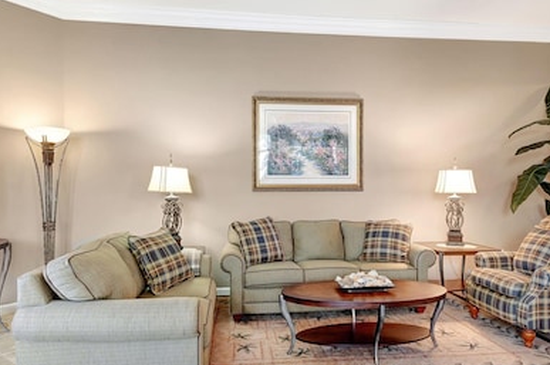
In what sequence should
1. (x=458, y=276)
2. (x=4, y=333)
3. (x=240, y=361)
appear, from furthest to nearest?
(x=458, y=276), (x=4, y=333), (x=240, y=361)

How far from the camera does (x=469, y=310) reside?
3785mm

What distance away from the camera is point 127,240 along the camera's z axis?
315 cm

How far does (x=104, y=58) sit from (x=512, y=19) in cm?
457

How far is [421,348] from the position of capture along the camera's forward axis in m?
3.02

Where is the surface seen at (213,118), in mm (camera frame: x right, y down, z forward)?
(-679, -714, 4561)

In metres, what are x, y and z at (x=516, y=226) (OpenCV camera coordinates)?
(2.95, 0.54, 4.82)

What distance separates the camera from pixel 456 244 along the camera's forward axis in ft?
13.9

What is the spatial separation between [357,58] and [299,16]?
2.70 ft

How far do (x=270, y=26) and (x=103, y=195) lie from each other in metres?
2.64

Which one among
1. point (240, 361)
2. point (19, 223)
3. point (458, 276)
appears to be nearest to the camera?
point (240, 361)

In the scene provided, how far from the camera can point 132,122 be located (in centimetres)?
447

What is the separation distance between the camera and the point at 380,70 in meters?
4.72

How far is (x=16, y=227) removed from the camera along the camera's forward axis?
4.08 metres

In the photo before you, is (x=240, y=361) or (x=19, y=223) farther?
(x=19, y=223)

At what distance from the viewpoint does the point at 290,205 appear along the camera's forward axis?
464cm

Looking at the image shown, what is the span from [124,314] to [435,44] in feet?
14.6

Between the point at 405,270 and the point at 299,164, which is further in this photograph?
the point at 299,164

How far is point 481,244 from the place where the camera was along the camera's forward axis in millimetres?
4595

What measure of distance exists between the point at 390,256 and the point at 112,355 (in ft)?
9.28

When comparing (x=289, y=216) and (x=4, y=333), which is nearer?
(x=4, y=333)

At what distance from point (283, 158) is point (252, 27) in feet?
4.94

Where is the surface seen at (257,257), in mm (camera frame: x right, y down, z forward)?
(-163, 750, 3988)
